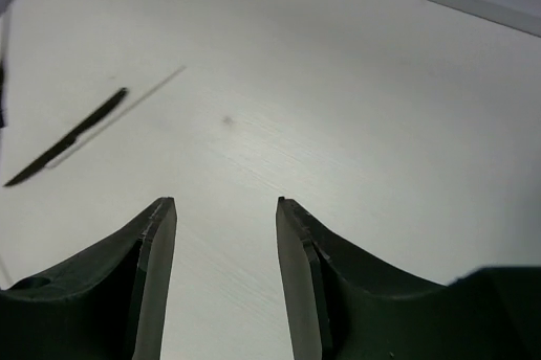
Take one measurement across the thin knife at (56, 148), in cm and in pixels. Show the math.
Actual size ≈ 20.3 cm
Edge pixels: (14, 184), (127, 91)
Apparent size = √((127 − 14)² + (184 − 91)²) = 146 px
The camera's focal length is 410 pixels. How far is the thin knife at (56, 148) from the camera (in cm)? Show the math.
Depth = focal length × actual size ÷ apparent size = 410 × 20.3 ÷ 146 = 57.0 cm
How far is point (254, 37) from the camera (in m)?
0.552
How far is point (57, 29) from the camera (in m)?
0.661
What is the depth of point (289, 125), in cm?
49.1
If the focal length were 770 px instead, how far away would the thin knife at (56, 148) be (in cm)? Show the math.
Depth = focal length × actual size ÷ apparent size = 770 × 20.3 ÷ 146 = 107.1 cm
